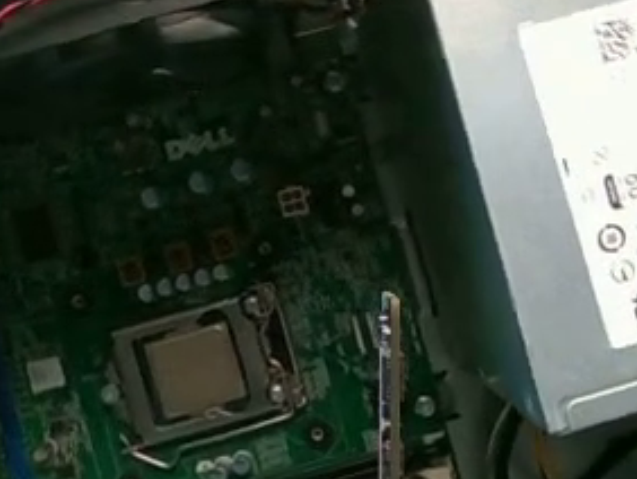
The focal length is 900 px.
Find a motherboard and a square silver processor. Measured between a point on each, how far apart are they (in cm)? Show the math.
Motherboard: at (73, 340), depth ≈ 34.5 cm
Square silver processor: at (208, 369), depth ≈ 34.2 cm
Difference across the image ≈ 5.4 cm
Depth difference = 34.5 - 34.2 = 0.3 cm
Total distance = √(difference across the image² + depth difference²) = √(5.4² + 0.3²) = 5.4 cm
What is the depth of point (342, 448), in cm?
34.9
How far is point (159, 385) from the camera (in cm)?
34.1
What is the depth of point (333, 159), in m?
0.35
